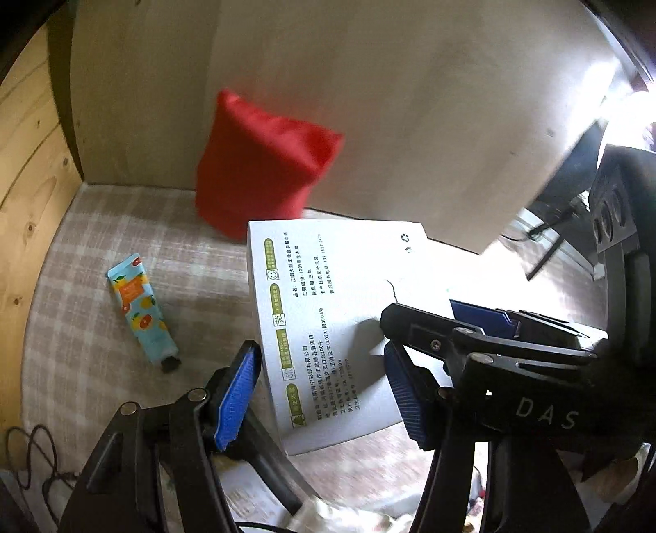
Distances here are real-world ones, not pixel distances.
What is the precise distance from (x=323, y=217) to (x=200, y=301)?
0.459ft

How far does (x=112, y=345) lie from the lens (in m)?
0.14

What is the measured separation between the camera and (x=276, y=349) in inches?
4.17

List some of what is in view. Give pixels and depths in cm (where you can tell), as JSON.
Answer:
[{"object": "checked cloth", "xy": [94, 229]}, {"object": "dark cable", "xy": [29, 451]}, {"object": "blue fruit-print tube", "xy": [141, 308], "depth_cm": 15.3}, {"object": "red cloth pouch", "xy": [262, 163], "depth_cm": 16.0}, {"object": "white printed box", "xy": [328, 311], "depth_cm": 11.8}]

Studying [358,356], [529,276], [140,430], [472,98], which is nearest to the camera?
[140,430]

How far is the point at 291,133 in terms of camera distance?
0.502 feet

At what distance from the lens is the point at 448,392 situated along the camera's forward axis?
0.07 metres

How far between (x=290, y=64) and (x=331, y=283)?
0.530 feet

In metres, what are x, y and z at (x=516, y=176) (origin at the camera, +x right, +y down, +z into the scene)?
(0.218, -0.114, 0.206)

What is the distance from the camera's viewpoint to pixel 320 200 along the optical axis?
0.24 m

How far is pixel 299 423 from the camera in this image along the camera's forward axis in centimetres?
10.1

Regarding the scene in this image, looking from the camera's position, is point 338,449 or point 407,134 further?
point 407,134

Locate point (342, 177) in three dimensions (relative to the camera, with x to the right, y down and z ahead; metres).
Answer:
(0.018, -0.093, 0.222)

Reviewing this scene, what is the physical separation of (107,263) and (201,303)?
10.2 centimetres

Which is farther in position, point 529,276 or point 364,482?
point 529,276

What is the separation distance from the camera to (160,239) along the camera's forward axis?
188 mm

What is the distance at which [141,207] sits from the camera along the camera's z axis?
0.630 ft

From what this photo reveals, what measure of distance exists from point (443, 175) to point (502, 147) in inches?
2.98
